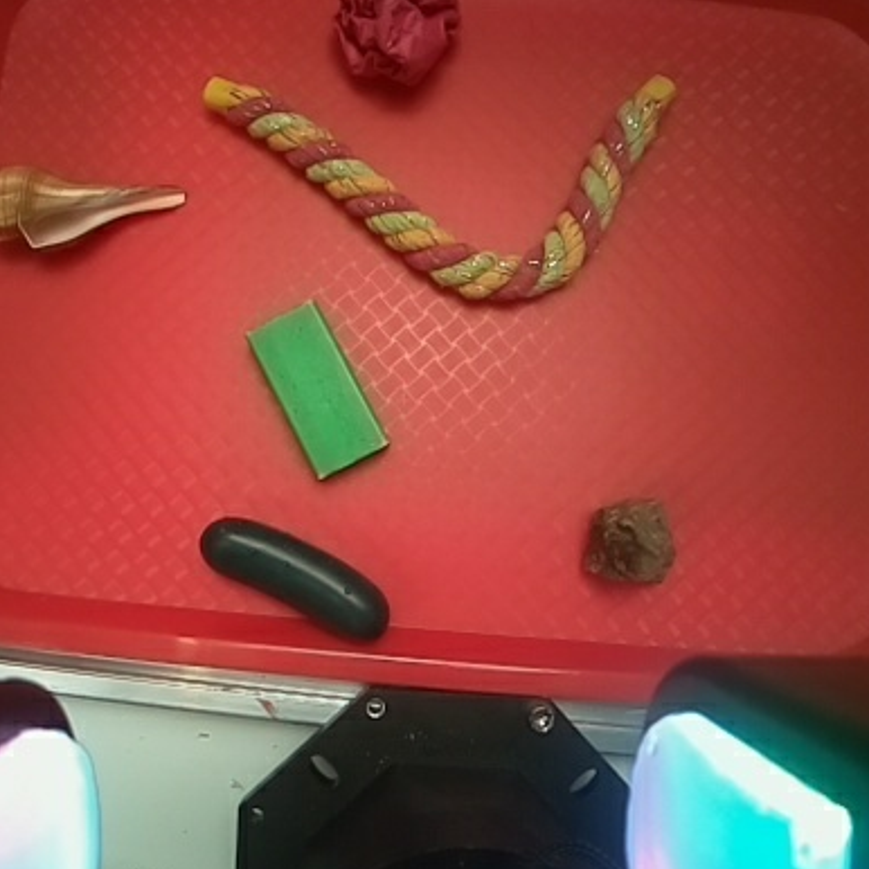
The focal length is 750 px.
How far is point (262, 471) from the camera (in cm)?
29.1
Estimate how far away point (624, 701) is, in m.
0.268
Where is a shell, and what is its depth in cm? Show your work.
Pixel: (59, 208)
Edge pixels: (62, 246), (70, 183)
Size in pixels = √((70 − 62)² + (246 − 183)²) = 64 px
Real size ≈ 2.4 cm
Depth = focal length × real size / size in pixels = 750 × 2.4 / 64 = 28.1 cm
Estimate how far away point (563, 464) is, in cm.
28.6
